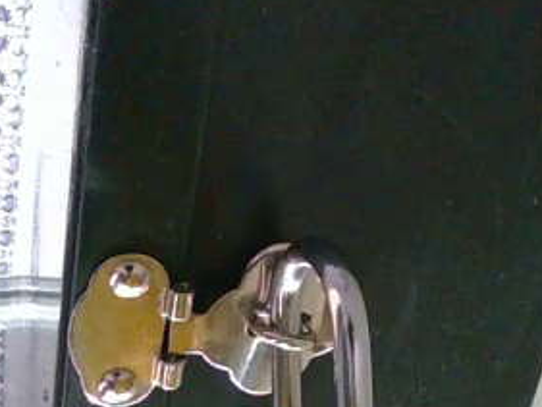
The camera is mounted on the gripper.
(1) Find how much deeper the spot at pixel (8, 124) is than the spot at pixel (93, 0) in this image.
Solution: 48.1 centimeters
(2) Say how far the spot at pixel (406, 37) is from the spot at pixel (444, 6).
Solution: 0.7 centimeters
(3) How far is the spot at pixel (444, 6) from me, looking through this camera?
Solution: 10.7 centimeters
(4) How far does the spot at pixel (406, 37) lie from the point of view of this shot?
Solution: 10.7 centimeters
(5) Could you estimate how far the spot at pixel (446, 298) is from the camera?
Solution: 12.7 centimeters
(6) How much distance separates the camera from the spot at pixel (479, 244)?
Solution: 12.4 centimeters
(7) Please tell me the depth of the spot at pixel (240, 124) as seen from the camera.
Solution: 10.6 centimeters
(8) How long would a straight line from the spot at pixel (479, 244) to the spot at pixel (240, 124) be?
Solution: 4.6 centimeters
